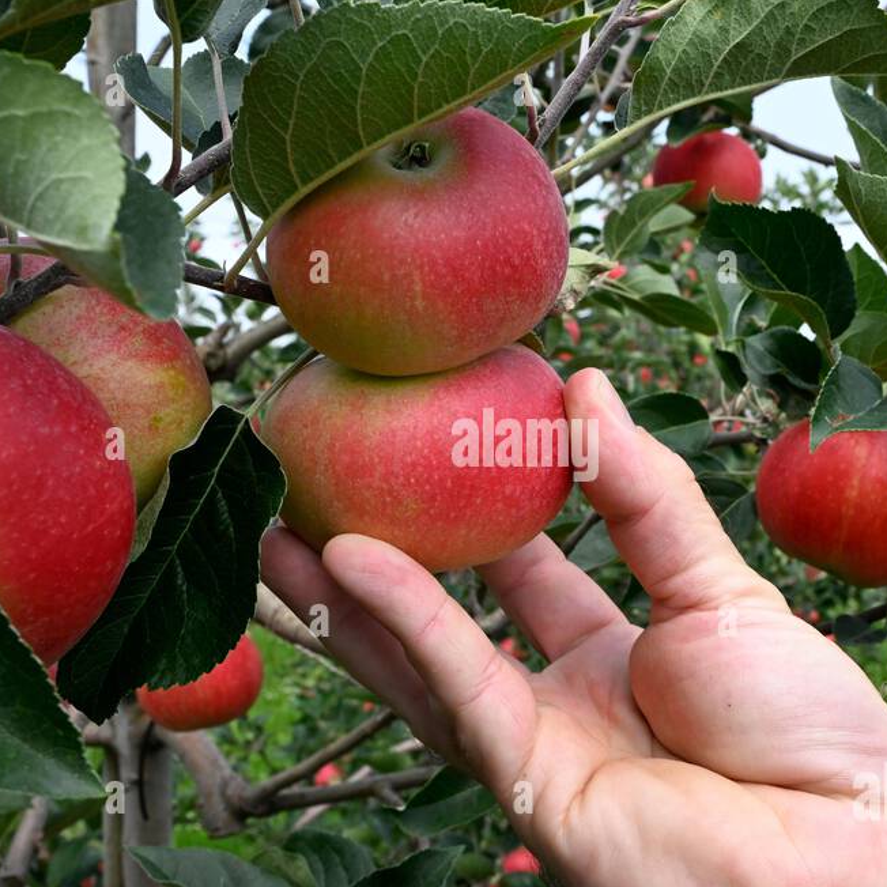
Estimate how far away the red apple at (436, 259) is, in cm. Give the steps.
Edge pixels: (290, 325), (559, 189)
Real span ~ 7.4 cm
Span in the image = sqrt((559 - 290)**2 + (325 - 189)**2) = 301 px
Focal length ~ 1300 px
Distance from the camera = focal length * real span / span in the image = 1300 * 7.4 / 301 = 32.0 cm
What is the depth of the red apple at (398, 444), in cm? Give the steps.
Edge pixels: (260, 436), (570, 436)
Real span ~ 8.3 cm
Span in the image = 570 - 260 = 310 px
Distance from the camera = focal length * real span / span in the image = 1300 * 8.3 / 310 = 34.8 cm
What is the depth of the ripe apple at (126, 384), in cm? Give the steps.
Edge pixels: (29, 307), (158, 487)
Real span ~ 5.4 cm
Span in the image = sqrt((158 - 29)**2 + (487 - 307)**2) = 221 px
Distance from the camera = focal length * real span / span in the image = 1300 * 5.4 / 221 = 31.8 cm
